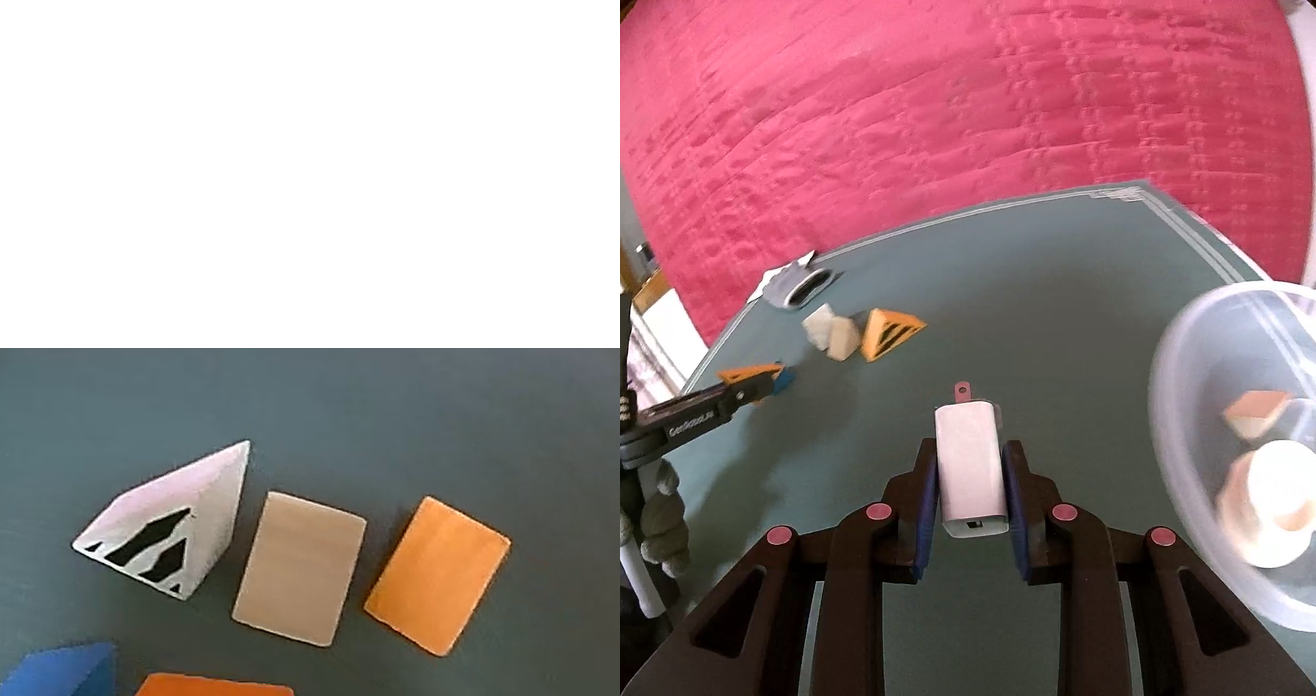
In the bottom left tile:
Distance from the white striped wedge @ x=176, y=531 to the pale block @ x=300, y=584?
The vector from the pale block @ x=300, y=584 to the white striped wedge @ x=176, y=531 has a length of 1.5 inches.

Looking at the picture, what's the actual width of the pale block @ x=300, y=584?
The estimated width of the pale block @ x=300, y=584 is 1.2 inches.

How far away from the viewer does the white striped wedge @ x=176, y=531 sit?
The distance from the camera to the white striped wedge @ x=176, y=531 comes out to 7.4 inches.

